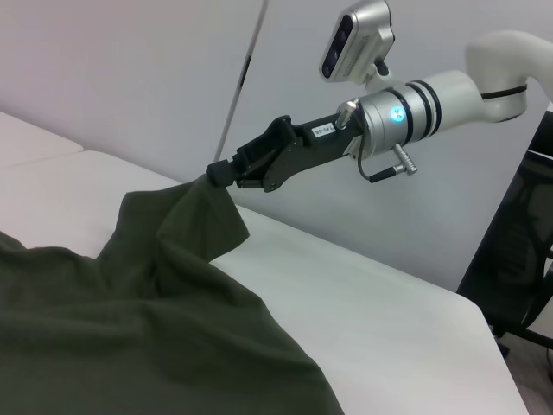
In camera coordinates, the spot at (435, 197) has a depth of 72 cm.
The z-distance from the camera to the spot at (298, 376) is 37 cm.
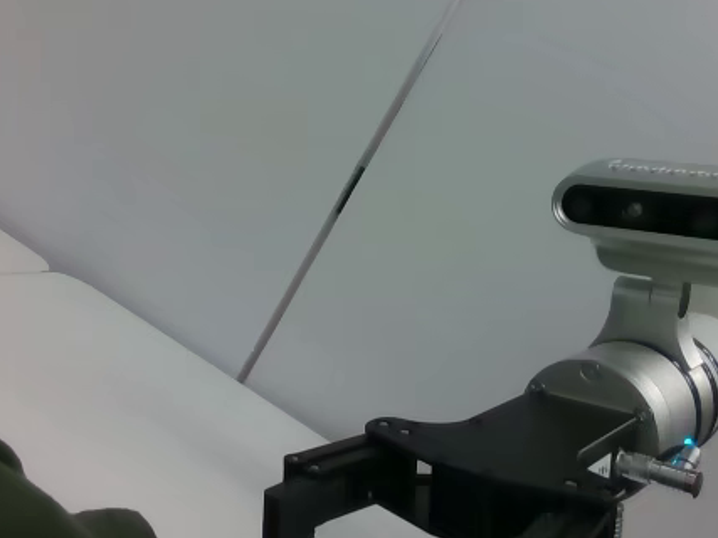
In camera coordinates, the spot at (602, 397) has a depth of 39 cm.
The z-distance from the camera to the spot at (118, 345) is 75 cm.
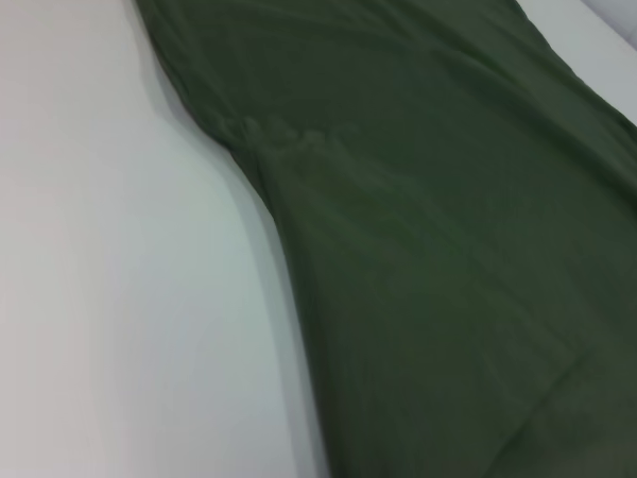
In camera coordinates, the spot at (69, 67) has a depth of 32 cm.
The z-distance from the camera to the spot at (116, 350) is 22 cm.
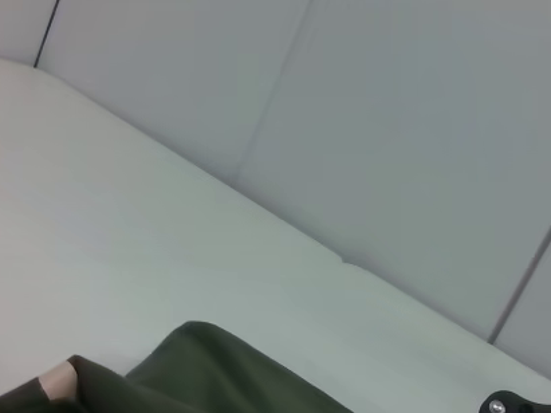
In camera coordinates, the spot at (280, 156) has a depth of 102 cm.
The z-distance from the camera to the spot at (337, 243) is 97 cm.
